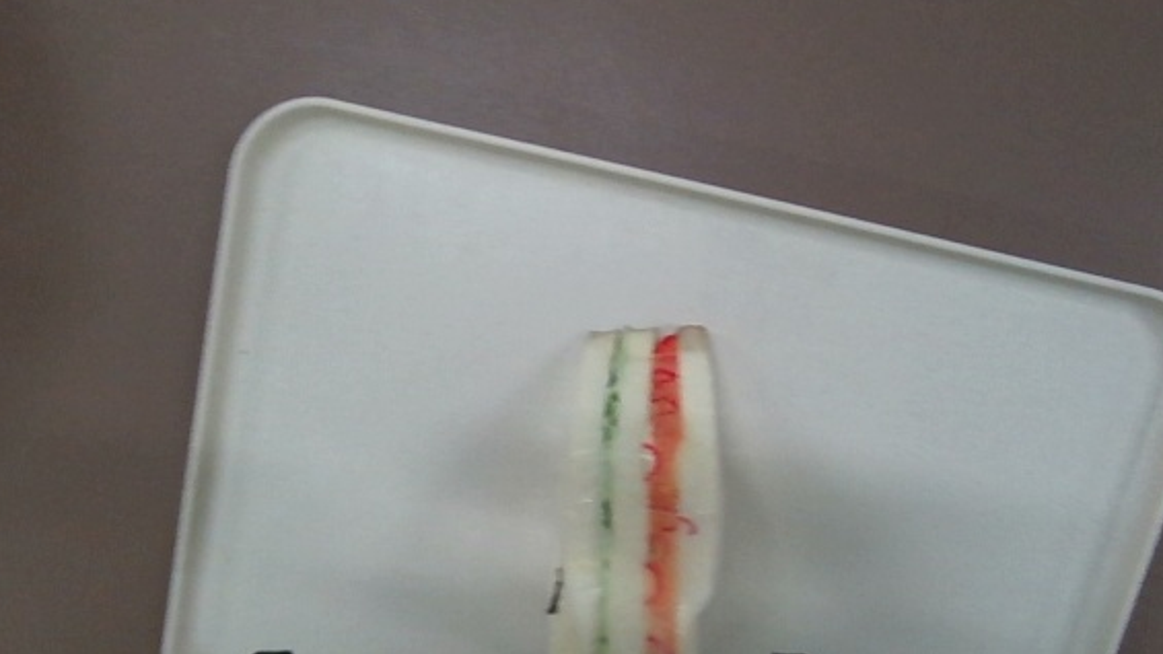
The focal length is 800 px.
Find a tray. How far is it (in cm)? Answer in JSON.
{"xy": [960, 424], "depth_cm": 31.4}
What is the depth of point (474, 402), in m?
0.322
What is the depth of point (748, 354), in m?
0.314
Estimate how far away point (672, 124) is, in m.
0.302
